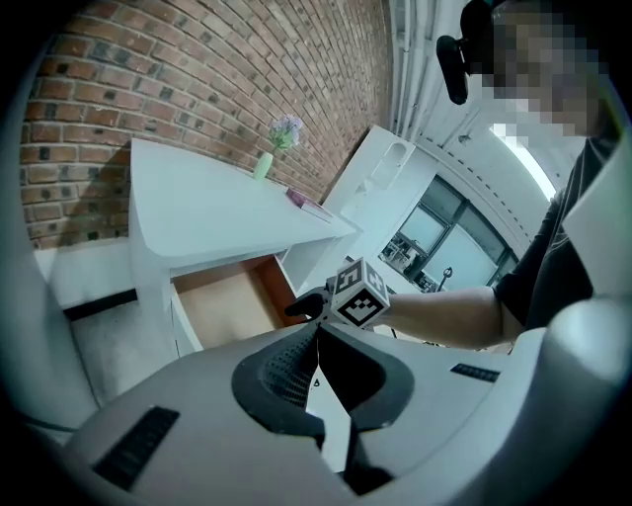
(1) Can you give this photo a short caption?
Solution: A white desk with an open drawer stands against a brick wall while a person reaches in beside the gripper.
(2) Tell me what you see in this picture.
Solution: I see black gripper fingers in front of a white piece of furniture, with a brick wall behind it, a person's arm on the right beside a cube with black-and-white markers, and large windows in the background.
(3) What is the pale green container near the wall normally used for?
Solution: It looks like a vase, which is normally used for holding flowers.
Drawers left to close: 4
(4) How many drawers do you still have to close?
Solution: 4 drawers
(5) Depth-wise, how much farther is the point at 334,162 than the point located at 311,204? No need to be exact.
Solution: ~36 inches
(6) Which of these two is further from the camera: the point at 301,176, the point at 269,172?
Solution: the point at 301,176
